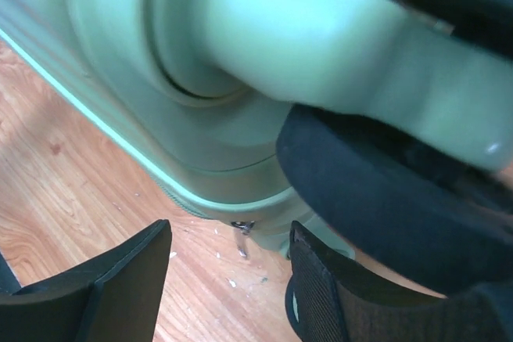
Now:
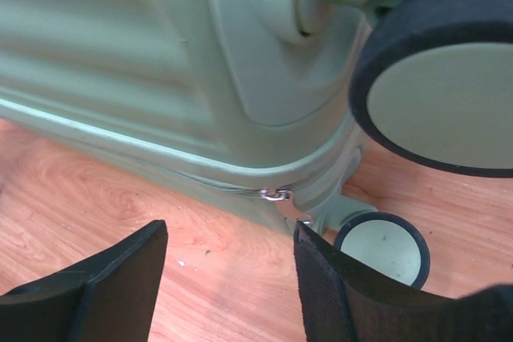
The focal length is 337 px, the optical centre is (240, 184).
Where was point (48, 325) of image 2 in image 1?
on the gripper
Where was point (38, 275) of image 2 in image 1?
[81, 250]
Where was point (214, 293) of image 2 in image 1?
[263, 329]
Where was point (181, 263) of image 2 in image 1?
[232, 283]
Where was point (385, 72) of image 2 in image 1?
moved
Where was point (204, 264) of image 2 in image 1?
[257, 293]
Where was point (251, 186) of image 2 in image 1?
moved
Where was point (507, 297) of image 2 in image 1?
on the gripper
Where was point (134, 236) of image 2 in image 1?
on the gripper
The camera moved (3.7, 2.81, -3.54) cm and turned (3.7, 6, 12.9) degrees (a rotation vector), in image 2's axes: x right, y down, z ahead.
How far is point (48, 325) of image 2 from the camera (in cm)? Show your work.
Match in image 1: it moves with the camera, so can't triangulate
Depth ≈ 5.9 cm
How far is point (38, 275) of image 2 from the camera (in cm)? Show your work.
Match in image 1: (81, 250)
Lens distortion: small
With the camera's turn undone = (81, 250) rotated by (-3.7, -6, -12.9) degrees = (55, 318)
Parallax in y = 318 − 275 = 43 px
Pixels from centre = 318 − 184 = 134 px
Depth = (focal length × move down − pixels from centre × move ahead) / parallax = (337 × 2.81 − 134 × (-3.54)) / 43 = (946.97 − (-474.36)) / 43 = 1421.33 / 43 = 33.1 cm
